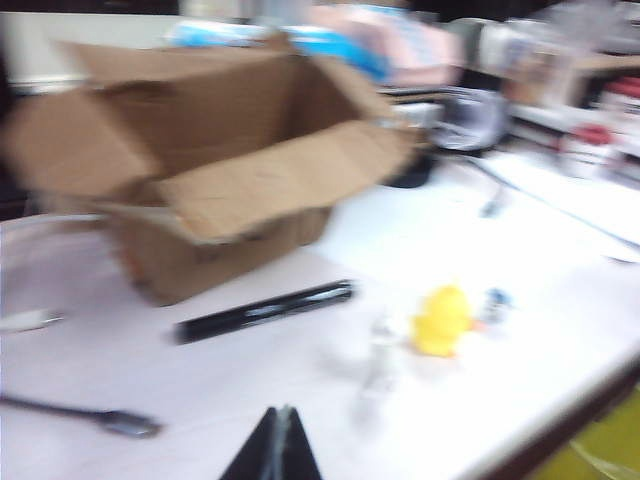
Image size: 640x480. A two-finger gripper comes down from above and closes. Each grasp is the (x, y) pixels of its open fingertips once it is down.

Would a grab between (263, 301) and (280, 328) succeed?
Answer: Yes

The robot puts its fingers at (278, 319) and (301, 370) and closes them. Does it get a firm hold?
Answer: No

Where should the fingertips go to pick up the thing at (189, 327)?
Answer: [[259, 296], [287, 334]]

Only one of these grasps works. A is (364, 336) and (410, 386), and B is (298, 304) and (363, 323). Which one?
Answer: A

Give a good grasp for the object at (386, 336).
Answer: [[371, 342], [403, 377]]

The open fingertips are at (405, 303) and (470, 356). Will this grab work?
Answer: Yes

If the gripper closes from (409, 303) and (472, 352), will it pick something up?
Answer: Yes

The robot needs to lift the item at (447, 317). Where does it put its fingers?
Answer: [[397, 321], [487, 332]]

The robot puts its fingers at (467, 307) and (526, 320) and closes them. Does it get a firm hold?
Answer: Yes

